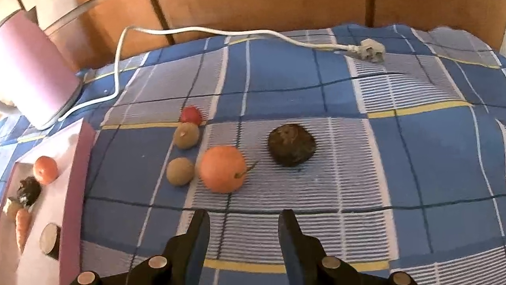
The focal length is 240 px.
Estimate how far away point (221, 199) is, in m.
0.208
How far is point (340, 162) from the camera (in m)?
0.207
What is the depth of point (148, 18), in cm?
39.7
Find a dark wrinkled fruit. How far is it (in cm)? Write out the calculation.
Pixel: (291, 143)
Edge pixels: (270, 154), (310, 134)
Size in pixels = sqrt((310 - 270)^2 + (154 - 134)^2) = 45 px
Actual size: about 4.0 cm
Depth = focal length * actual size / size in pixels = 240 * 4.0 / 45 = 21.3 cm
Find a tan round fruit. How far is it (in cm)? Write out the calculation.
Pixel: (179, 171)
Edge pixels: (180, 157), (180, 185)
Size in pixels = 185 - 157 = 28 px
Actual size: about 2.6 cm
Depth = focal length * actual size / size in pixels = 240 * 2.6 / 28 = 22.3 cm
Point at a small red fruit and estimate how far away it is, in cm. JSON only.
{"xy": [190, 114], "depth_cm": 26.2}
